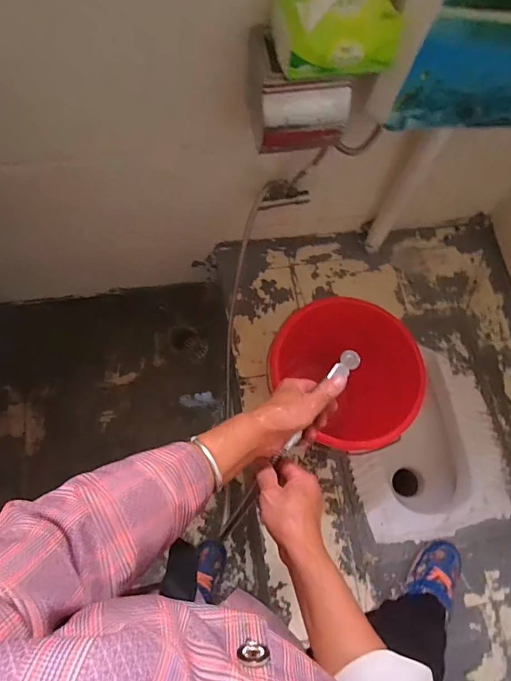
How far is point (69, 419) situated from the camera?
127.8 cm

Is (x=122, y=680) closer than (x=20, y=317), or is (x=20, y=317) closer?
(x=122, y=680)

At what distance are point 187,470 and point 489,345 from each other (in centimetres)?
102.5

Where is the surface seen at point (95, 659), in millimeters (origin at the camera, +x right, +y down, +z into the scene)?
(-59, 117, 153)

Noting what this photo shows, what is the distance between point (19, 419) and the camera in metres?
1.248

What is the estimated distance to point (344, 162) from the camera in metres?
1.081

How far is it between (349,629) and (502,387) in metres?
0.936

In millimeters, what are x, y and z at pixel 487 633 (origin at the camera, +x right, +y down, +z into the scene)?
(497, 630, 898)

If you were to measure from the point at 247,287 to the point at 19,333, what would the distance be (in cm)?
72.8

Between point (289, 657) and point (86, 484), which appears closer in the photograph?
point (289, 657)

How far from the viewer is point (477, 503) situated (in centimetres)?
100.2

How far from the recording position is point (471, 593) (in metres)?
0.922

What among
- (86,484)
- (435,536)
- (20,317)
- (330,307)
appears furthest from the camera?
(20,317)

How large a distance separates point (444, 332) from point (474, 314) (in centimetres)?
9.5

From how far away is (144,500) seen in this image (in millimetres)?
332

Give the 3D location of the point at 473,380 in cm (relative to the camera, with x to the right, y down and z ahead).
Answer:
(57.4, 10.6, 110.1)

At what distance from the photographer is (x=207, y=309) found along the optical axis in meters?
1.357

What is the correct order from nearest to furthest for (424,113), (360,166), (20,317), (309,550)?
(309,550) → (424,113) → (360,166) → (20,317)

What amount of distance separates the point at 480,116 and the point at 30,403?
4.318ft

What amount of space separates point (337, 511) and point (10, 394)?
0.990 meters

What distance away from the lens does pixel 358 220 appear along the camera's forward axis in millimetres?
1178

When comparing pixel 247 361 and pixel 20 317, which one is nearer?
pixel 247 361

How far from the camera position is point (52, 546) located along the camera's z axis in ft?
0.855
